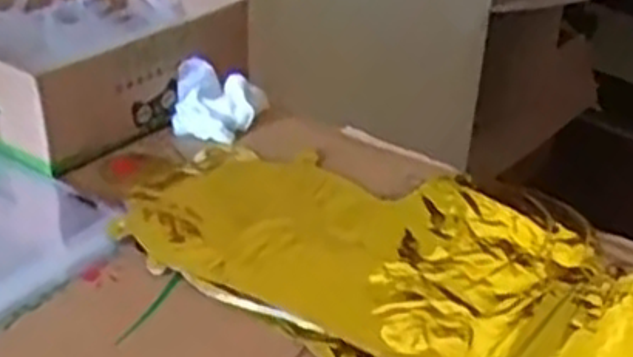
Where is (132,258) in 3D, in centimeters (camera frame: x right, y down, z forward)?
(-10.3, 4.6, 57.0)

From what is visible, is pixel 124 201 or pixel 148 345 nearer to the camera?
pixel 148 345

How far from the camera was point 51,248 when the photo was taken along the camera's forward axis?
2.194 ft

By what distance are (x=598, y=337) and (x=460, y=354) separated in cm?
7.8

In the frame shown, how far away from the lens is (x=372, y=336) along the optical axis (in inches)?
20.07

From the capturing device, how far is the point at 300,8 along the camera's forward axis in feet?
5.110

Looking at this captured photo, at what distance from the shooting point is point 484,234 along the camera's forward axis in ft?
1.970

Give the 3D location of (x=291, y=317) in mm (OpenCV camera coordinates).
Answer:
(-13, 74, 521)

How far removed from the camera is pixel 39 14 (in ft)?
2.341

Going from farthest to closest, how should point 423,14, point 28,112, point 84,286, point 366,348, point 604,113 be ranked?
point 604,113 > point 423,14 > point 28,112 > point 84,286 > point 366,348

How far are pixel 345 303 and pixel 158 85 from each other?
9.32 inches

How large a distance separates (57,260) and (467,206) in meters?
0.266

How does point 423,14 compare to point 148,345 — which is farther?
point 423,14

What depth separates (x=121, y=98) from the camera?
0.661 metres

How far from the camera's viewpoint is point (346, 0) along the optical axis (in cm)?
152.8

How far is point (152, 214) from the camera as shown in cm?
59.0

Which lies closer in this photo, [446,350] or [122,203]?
[446,350]

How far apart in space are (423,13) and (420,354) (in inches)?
42.84

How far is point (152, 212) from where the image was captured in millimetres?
591

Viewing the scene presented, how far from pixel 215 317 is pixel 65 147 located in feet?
0.571

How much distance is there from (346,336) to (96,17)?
0.376m

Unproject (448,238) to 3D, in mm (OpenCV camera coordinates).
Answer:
(82, 37, 596)

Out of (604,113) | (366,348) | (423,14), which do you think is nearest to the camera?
(366,348)
